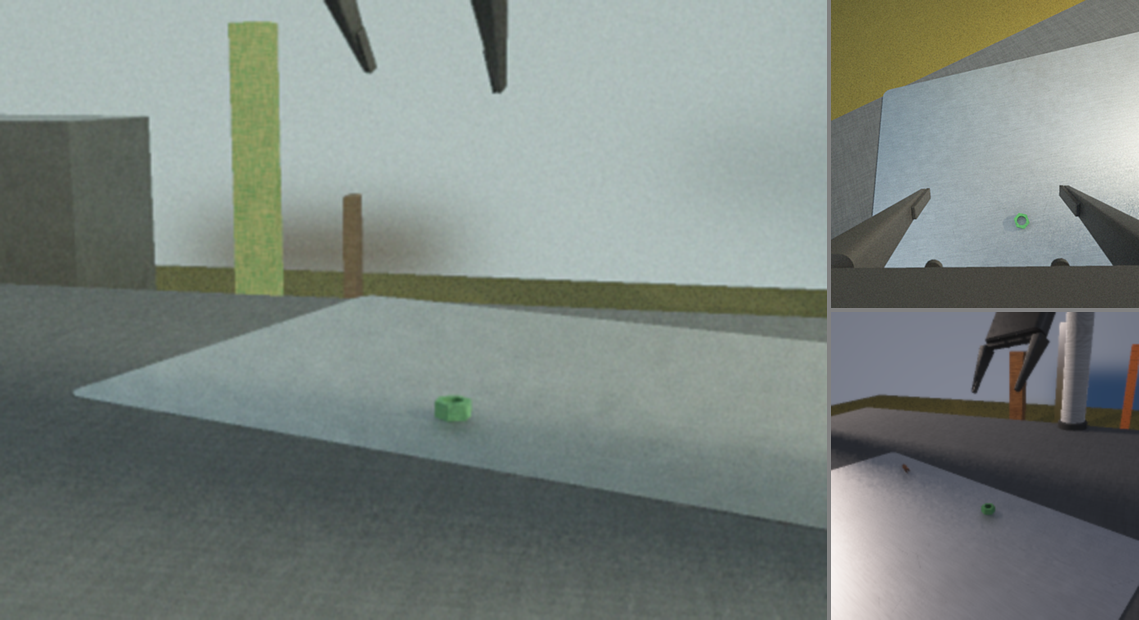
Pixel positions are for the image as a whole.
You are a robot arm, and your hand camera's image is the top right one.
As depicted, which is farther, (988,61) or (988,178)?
(988,61)

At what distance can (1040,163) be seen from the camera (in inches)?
13.41

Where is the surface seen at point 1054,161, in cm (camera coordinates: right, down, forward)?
(10.8, 1.2, 33.8)

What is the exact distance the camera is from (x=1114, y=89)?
1.213ft

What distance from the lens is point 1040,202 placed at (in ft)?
1.04

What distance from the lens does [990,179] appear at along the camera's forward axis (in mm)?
344

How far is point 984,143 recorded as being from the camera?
0.37 metres

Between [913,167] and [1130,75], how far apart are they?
410 millimetres

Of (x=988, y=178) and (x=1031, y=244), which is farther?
(x=988, y=178)

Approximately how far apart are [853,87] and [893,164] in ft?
4.73

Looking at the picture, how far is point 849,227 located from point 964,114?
0.27 meters

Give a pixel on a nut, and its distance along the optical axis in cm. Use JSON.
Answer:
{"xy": [1025, 217], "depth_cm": 30.3}

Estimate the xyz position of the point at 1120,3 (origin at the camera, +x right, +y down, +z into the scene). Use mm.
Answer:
(281, -313, 448)

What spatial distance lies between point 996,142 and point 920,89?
0.21m

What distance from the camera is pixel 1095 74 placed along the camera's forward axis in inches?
15.28

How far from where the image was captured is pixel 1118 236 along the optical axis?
76mm

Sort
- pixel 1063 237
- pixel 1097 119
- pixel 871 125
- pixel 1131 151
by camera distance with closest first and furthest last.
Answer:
pixel 1063 237
pixel 1131 151
pixel 1097 119
pixel 871 125

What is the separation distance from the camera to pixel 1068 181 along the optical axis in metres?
0.32
